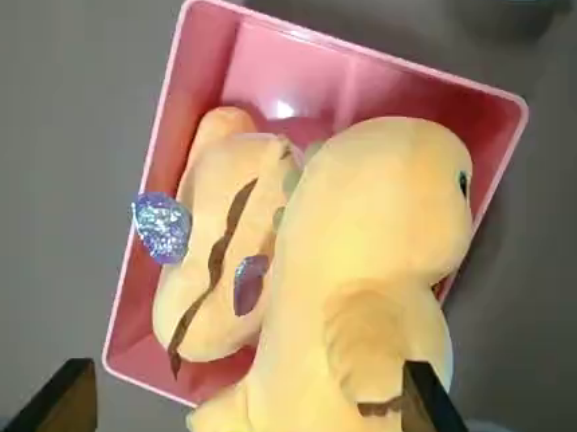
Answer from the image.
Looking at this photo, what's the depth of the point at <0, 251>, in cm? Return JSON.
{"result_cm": 55.9}
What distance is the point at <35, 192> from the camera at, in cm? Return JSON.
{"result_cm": 53.0}
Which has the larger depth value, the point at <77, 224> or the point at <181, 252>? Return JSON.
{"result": "point at <77, 224>"}
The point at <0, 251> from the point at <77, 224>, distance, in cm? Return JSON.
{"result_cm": 10.3}
